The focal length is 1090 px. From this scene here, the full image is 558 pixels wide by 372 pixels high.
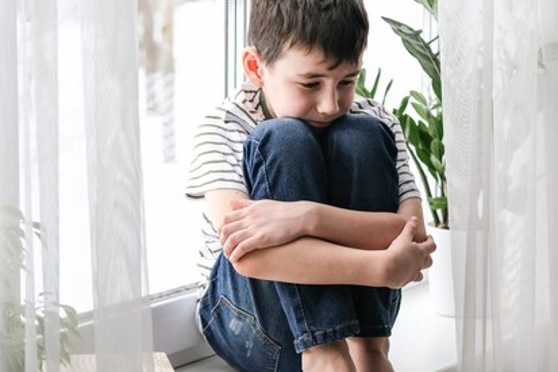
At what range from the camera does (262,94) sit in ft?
5.57

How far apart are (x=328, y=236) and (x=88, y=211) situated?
18.0 inches

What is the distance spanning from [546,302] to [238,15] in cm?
72

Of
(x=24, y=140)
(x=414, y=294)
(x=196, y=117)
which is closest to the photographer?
(x=24, y=140)

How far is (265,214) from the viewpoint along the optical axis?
147 centimetres

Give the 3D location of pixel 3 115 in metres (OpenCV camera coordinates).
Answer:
(-0.26, -0.07, 1.03)

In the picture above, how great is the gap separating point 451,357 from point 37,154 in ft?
3.18

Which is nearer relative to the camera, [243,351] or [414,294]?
[243,351]

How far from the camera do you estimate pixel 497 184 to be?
169 centimetres

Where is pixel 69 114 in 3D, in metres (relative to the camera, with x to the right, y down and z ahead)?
(-0.21, -0.07, 1.09)

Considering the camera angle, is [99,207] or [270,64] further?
[270,64]

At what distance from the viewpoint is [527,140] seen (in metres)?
1.71

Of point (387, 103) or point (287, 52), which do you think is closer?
point (287, 52)

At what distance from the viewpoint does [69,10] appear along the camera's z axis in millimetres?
1084

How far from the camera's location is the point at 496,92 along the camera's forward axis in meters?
1.67

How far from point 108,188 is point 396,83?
132cm

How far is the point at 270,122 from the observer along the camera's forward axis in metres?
1.54

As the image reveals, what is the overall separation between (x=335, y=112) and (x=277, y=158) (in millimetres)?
120

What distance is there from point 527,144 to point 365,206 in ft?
1.05

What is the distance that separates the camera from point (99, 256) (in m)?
1.12

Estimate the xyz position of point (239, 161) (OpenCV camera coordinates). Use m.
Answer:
(-0.06, -0.04, 1.61)

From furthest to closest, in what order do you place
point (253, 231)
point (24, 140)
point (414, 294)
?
point (414, 294) > point (253, 231) > point (24, 140)

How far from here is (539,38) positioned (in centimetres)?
173
